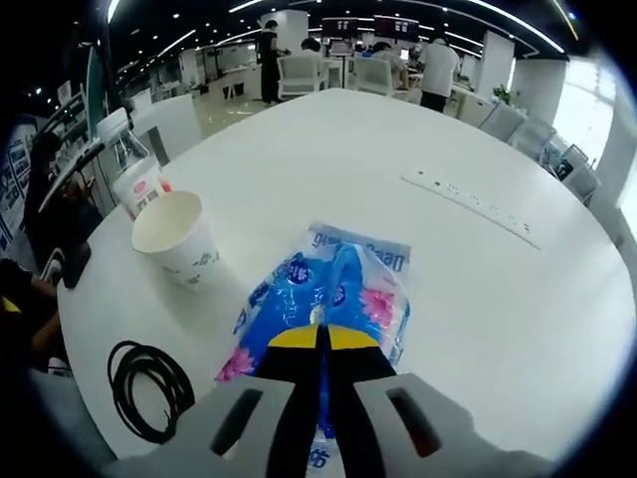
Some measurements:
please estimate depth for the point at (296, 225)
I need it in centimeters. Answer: about 24 centimeters
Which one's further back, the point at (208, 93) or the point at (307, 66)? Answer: the point at (208, 93)
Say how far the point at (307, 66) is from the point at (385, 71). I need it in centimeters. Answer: about 109 centimeters
